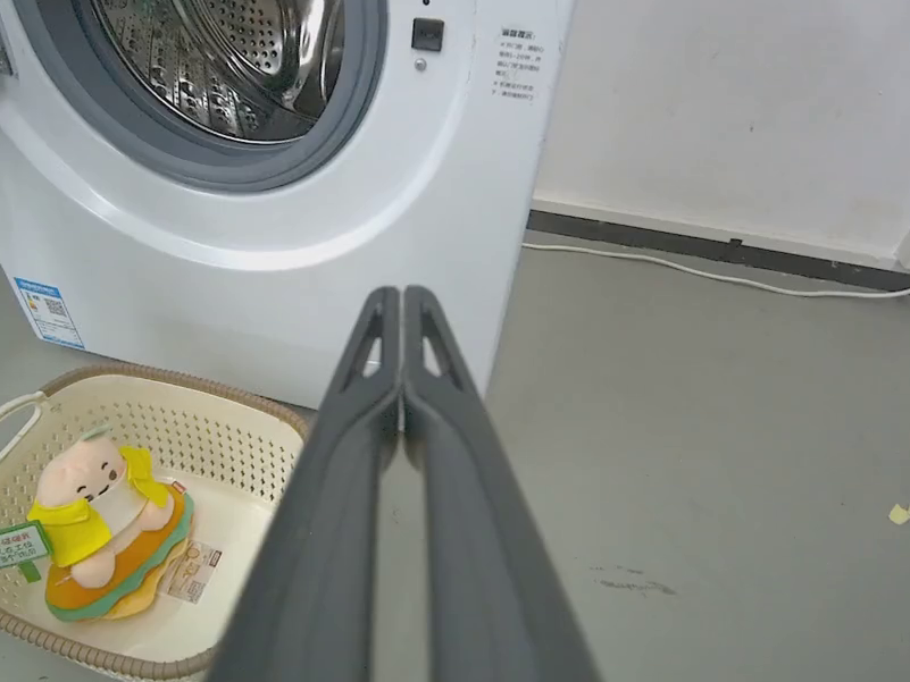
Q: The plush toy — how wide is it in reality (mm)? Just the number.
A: 135
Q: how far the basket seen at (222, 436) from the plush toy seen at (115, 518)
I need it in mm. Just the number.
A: 128
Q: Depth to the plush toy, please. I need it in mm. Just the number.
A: 481
